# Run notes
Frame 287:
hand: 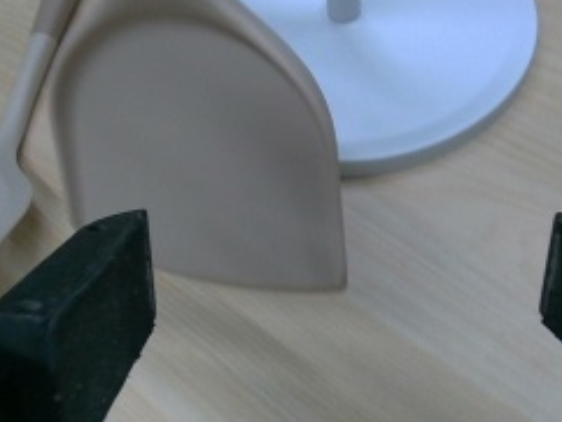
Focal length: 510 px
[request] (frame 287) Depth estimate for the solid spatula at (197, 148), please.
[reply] ~17.1 centimeters.
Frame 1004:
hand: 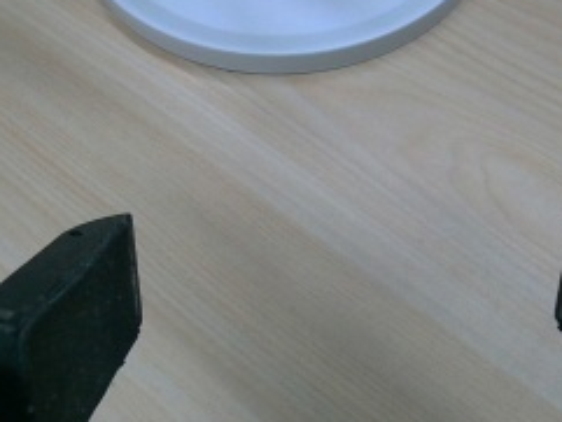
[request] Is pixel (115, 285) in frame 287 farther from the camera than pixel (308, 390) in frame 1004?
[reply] No.
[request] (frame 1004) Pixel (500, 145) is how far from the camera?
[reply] ~20.4 centimeters.
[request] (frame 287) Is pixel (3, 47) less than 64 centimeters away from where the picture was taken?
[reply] Yes.
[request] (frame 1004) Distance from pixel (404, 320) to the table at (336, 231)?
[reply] ~4.1 centimeters.
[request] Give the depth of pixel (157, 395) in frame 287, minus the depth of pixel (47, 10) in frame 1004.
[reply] -4.2 centimeters.
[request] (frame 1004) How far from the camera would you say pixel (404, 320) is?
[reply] ~17.9 centimeters.
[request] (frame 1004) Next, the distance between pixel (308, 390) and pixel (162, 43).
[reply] ~15.9 centimeters.
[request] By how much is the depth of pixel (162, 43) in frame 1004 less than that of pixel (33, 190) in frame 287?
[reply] 3.5 centimeters.
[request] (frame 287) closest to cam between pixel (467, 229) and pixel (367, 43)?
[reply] Pixel (467, 229).
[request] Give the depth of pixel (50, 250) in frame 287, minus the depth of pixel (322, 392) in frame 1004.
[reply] 7.2 centimeters.
